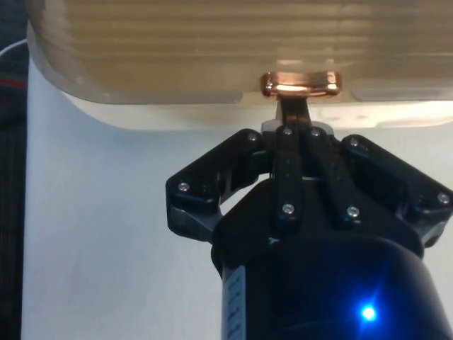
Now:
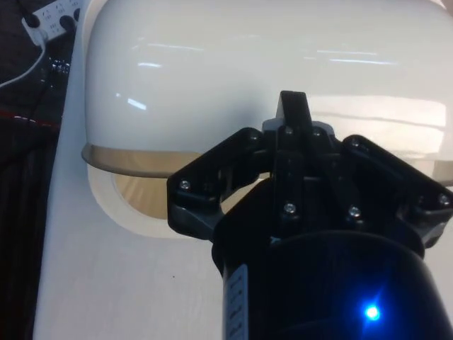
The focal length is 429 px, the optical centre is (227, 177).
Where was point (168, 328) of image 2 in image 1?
[177, 281]
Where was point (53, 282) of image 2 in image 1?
[38, 226]
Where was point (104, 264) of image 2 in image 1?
[96, 203]
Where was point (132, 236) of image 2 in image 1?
[126, 166]
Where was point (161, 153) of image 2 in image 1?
out of view
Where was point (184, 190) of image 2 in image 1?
moved
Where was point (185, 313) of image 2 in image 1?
[197, 262]
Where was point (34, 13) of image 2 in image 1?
out of view
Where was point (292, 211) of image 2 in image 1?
moved
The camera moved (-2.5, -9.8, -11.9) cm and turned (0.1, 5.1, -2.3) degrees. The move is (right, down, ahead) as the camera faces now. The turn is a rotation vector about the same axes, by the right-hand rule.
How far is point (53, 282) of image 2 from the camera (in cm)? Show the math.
Same point in image 1: (38, 226)
Lens distortion: small
Without the rotation = (38, 226) rotated by (-0.1, -5.1, 2.3) degrees = (-12, 220)
Disparity in x = -12 - 53 = -65 px
Pixels from centre = -12 - 227 = -239 px
Depth = (focal length * move right - pixels from centre * move ahead) / disparity = (429 * (-2.5) - (-239) * (-11.9)) / (-65) = (-1072.5 - 2844.1) / (-65) = -3916.6 / (-65) = 60.3 cm
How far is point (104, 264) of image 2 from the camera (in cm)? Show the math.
Same point in image 1: (96, 203)
Lens distortion: small
Without the rotation = (96, 203) rotated by (-0.1, -5.1, 2.3) degrees = (52, 198)
Disparity in y = 198 - 264 = -66 px
Pixels from centre = 198 - 177 = 21 px
Depth = (focal length * move down - pixels from centre * move ahead) / disparity = (429 * (-9.8) - 21 * (-11.9)) / (-66) = (-4204.2 - (-249.9)) / (-66) = -3954.3 / (-66) = 59.9 cm
